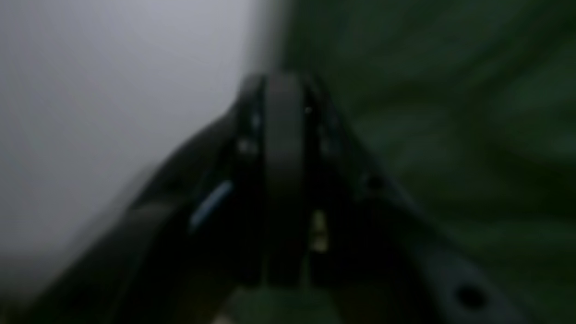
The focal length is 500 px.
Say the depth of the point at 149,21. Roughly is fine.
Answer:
8 inches.
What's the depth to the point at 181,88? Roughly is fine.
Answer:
8 inches.
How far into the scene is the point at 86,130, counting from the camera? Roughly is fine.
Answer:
8 inches.
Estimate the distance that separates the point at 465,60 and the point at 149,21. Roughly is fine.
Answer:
5 inches.
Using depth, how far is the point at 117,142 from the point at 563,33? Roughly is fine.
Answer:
7 inches.
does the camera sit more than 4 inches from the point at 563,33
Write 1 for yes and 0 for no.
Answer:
1
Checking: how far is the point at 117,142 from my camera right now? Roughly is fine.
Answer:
8 inches.
